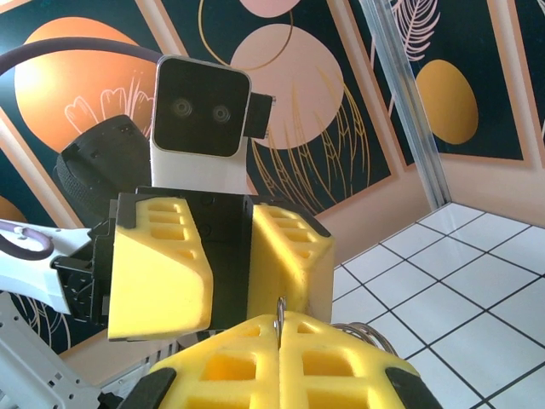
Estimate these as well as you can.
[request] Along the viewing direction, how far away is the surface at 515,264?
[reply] 20.8 inches
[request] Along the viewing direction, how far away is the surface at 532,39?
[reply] 18.4 inches
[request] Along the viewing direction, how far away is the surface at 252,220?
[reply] 6.1 inches
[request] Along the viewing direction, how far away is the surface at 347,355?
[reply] 2.7 inches
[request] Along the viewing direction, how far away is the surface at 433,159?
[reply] 31.1 inches
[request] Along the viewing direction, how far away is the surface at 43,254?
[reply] 11.0 inches
